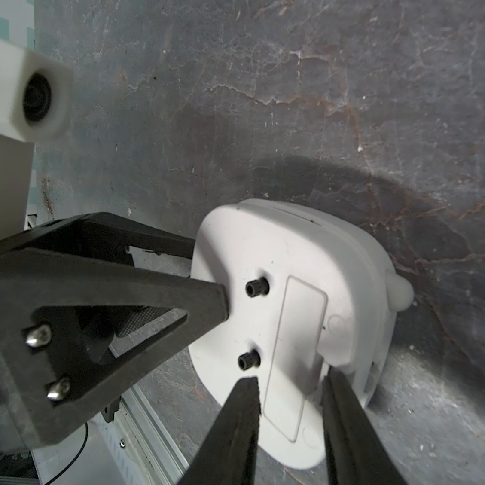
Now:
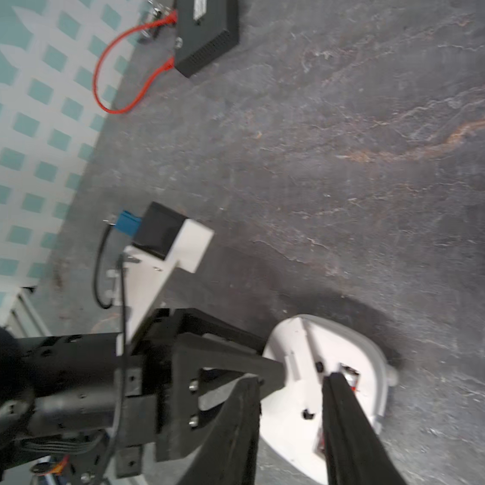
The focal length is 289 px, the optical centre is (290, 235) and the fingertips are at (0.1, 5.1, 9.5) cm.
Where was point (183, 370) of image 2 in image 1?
out of view
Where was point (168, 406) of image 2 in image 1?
out of view
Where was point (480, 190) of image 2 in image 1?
out of view
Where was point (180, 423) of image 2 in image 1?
[25, 398]
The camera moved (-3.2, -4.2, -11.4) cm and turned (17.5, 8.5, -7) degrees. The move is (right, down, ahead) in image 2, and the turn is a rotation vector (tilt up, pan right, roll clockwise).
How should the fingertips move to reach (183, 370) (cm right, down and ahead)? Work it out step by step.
In image 1: out of view, so can't triangulate
Depth by eye ≈ 17.9 cm
Right of the camera ≈ -6.7 cm
Down from the camera ≈ 7.8 cm
Offset = (right, down, depth) - fingertips = (-6.7, 7.8, 17.9) - (0.1, 5.1, 9.5) = (-6.8, 2.7, 8.4) cm
Would the fingertips close on that exact spot? no
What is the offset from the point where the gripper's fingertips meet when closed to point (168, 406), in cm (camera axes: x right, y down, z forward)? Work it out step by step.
In image 1: out of view, so can't triangulate
Depth by eye ≈ 17.7 cm
Right of the camera ≈ -7.5 cm
Down from the camera ≈ 9.8 cm
Offset = (right, down, depth) - fingertips = (-7.5, 9.8, 17.7) - (0.1, 5.1, 9.5) = (-7.6, 4.7, 8.2) cm
Would the fingertips close on that exact spot? no
